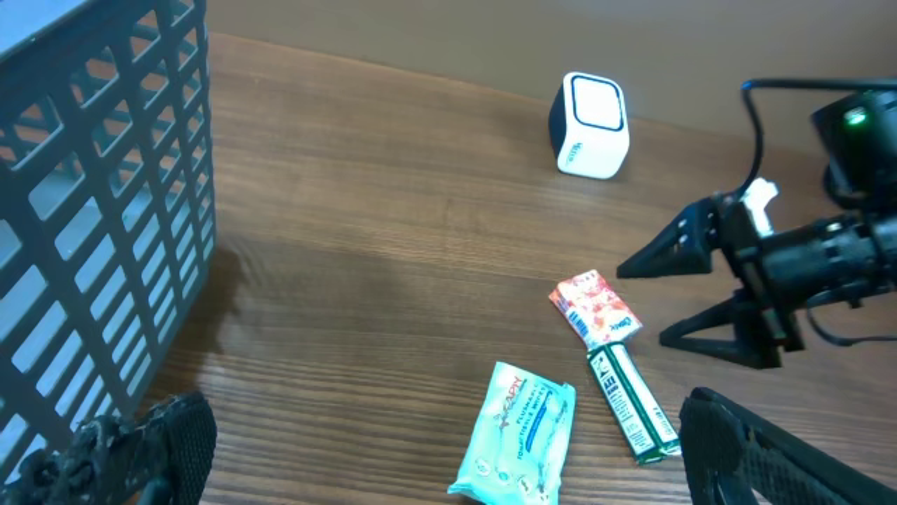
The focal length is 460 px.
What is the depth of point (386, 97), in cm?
63.7
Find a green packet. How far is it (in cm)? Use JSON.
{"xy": [649, 434], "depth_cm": 35.5}
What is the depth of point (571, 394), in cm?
36.6
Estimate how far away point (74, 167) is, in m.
0.178
